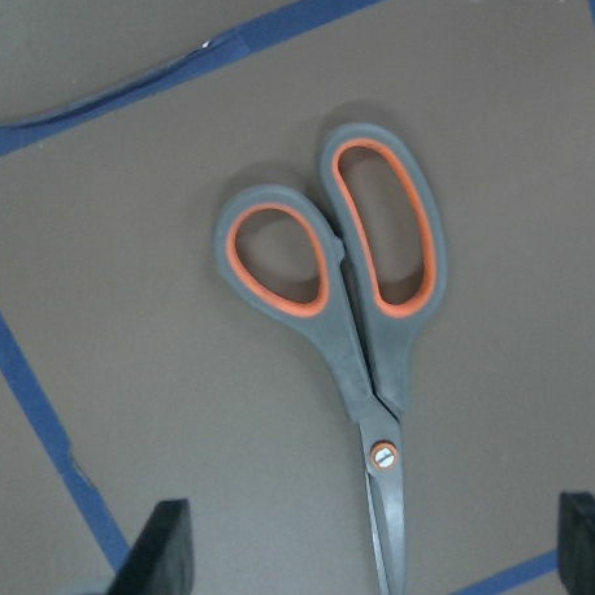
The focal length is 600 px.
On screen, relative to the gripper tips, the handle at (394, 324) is higher.
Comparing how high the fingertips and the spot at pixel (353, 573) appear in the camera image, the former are higher.
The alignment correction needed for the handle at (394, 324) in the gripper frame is 1.2 cm right and 4.0 cm up.
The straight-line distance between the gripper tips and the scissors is 6.7 cm.
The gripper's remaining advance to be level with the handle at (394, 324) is 6.1 cm.
